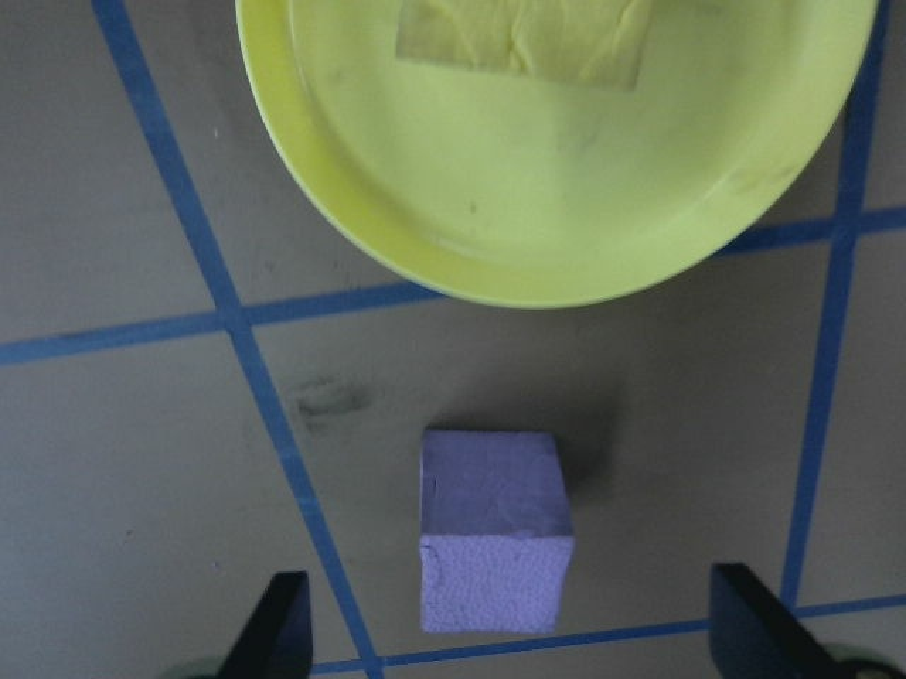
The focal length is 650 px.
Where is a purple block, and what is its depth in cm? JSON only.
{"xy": [496, 549], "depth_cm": 24.2}
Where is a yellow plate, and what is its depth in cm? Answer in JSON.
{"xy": [568, 212], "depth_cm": 23.6}
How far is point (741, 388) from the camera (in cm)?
28.4
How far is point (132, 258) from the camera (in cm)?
24.6
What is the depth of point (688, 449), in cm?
30.2
